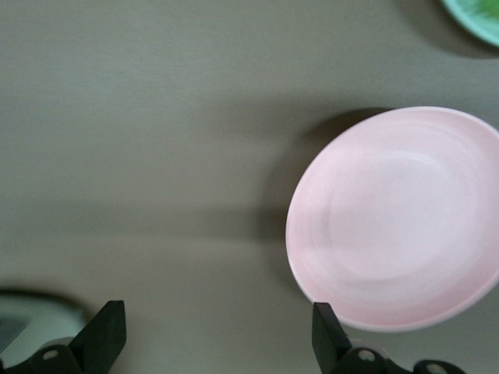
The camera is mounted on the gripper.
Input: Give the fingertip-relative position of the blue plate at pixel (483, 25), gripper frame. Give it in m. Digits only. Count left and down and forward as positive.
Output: [-0.179, -0.178, 0.071]
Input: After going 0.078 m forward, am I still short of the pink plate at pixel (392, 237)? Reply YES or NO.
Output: YES
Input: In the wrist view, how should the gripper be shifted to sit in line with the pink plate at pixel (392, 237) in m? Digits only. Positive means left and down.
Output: [-0.146, -0.019]
